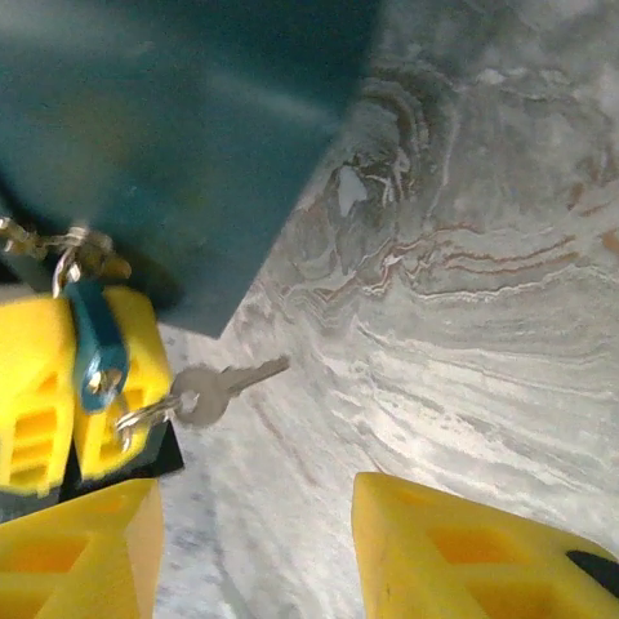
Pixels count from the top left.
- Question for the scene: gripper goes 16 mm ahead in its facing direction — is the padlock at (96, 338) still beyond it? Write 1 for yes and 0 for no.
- 1
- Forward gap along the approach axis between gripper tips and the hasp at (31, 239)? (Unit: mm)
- 49 mm
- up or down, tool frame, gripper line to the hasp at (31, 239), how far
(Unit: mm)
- 35 mm up
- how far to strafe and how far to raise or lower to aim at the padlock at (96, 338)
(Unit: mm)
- 36 mm left and 18 mm up
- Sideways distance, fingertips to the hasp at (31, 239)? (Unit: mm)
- 55 mm left
